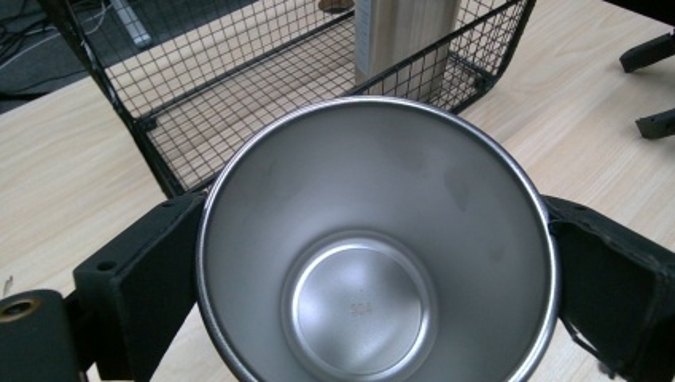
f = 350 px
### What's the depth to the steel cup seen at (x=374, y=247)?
4.8 inches

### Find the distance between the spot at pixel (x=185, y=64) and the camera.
15.8 inches

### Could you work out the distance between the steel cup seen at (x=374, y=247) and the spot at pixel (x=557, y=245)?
2.2 inches

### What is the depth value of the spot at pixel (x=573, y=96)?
13.8 inches

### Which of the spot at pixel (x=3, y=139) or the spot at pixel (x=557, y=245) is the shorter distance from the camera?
The spot at pixel (x=557, y=245)

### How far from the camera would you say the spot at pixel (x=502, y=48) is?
14.2 inches

